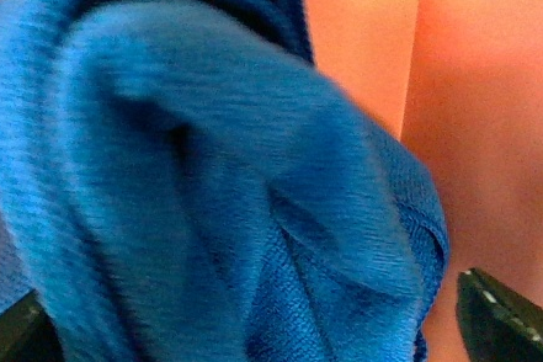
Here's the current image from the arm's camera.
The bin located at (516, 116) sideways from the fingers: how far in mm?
94 right
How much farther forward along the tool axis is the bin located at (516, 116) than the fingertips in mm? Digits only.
80
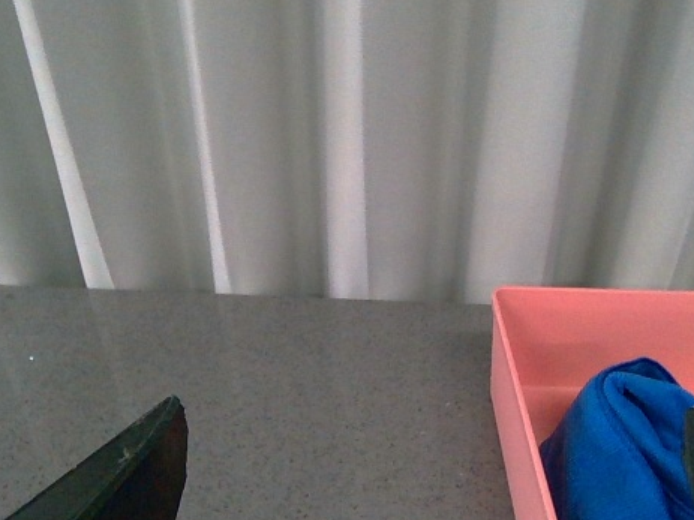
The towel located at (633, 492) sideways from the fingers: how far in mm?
146 right
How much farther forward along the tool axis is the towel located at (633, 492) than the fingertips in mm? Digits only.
170
